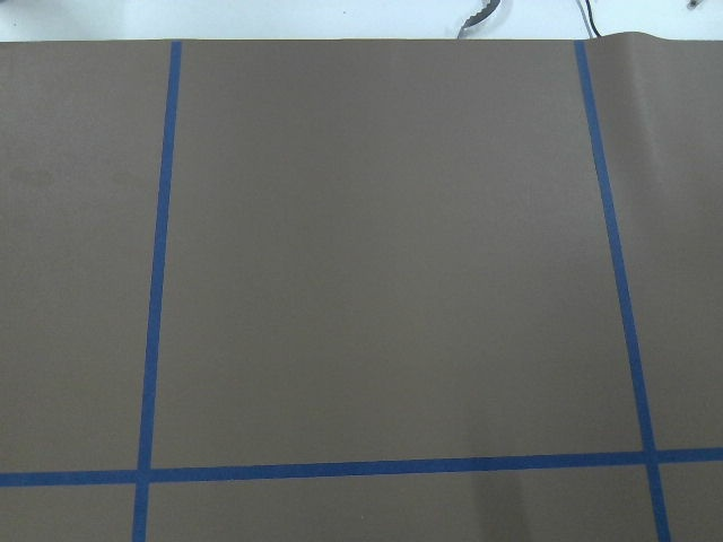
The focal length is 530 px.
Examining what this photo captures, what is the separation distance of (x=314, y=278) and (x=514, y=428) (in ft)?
0.671

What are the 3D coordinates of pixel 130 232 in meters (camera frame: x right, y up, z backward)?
(-0.201, 0.036, -0.456)

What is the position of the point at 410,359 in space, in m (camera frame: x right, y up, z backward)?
(0.040, -0.071, -0.434)

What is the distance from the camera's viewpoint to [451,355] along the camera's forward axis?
1.431 ft

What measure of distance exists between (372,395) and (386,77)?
30.1 centimetres

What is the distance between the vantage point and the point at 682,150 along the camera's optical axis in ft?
1.631

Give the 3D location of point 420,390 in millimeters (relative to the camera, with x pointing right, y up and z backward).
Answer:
(48, -94, -427)

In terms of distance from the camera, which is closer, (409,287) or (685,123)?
(409,287)

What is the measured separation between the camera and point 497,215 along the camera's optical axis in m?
0.472

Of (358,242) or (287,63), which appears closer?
(358,242)

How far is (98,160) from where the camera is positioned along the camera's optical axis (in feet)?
1.552

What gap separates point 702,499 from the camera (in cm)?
41.1

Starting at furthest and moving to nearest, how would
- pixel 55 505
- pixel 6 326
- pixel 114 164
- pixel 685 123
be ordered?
1. pixel 685 123
2. pixel 114 164
3. pixel 6 326
4. pixel 55 505

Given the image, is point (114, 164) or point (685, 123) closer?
point (114, 164)

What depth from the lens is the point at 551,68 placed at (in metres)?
0.518

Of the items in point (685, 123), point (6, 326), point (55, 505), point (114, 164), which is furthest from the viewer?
point (685, 123)

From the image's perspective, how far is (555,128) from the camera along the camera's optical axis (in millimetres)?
499

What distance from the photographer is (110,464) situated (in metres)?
0.403

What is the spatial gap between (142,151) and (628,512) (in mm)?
508

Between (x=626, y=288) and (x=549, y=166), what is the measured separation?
0.424 ft

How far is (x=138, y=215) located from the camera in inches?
18.12

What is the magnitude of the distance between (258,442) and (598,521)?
27.0cm

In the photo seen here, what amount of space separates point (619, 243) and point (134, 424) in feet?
1.433
